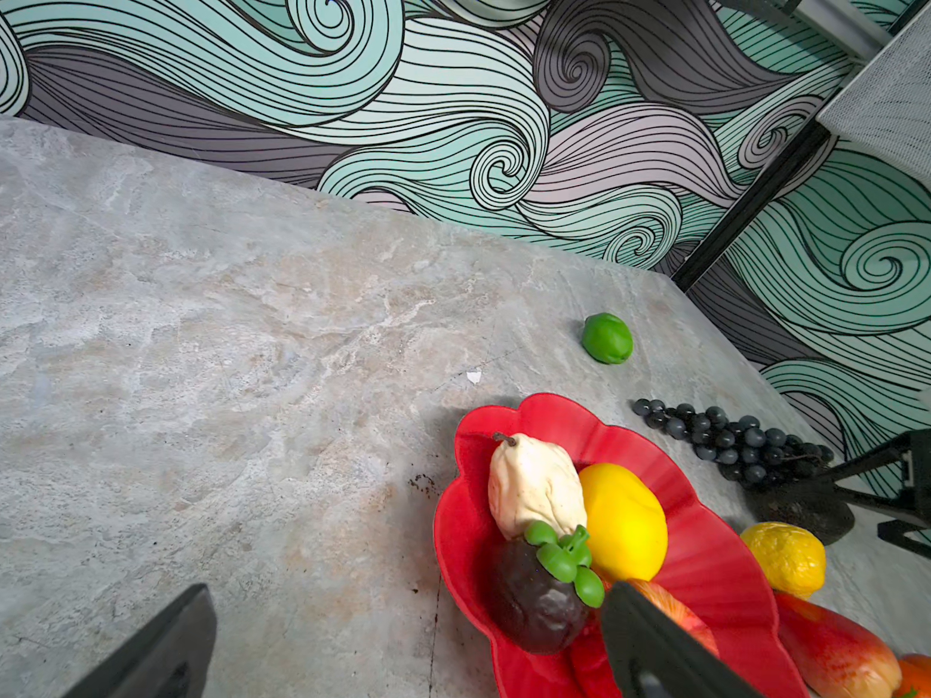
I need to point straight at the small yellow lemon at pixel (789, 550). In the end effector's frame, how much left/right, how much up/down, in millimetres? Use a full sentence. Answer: The in-plane displacement from the gripper axis to the small yellow lemon at pixel (789, 550) amounts to 316mm right and 185mm down.
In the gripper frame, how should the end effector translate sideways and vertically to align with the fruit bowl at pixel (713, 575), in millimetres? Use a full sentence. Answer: To center the fruit bowl at pixel (713, 575) on the tool axis, the gripper moves 233mm right and 179mm down.
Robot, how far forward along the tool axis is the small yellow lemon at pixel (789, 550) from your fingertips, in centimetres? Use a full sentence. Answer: The gripper's remaining advance to be level with the small yellow lemon at pixel (789, 550) is 16.7cm.
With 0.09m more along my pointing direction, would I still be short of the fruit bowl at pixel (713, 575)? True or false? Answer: True
